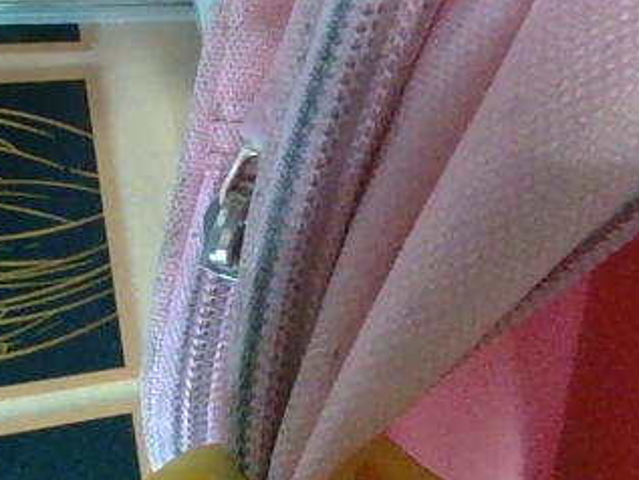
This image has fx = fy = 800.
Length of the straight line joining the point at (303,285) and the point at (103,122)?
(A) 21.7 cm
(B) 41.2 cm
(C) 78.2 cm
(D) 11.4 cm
C
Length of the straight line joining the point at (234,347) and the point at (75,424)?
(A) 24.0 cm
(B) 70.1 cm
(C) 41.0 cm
B
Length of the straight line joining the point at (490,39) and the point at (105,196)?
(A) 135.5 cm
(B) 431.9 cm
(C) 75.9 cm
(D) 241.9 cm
C
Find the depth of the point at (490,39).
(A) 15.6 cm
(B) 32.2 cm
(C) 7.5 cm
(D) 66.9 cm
C
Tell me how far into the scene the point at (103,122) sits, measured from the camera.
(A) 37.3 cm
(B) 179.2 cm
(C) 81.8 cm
C
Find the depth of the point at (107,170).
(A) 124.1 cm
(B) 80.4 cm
B
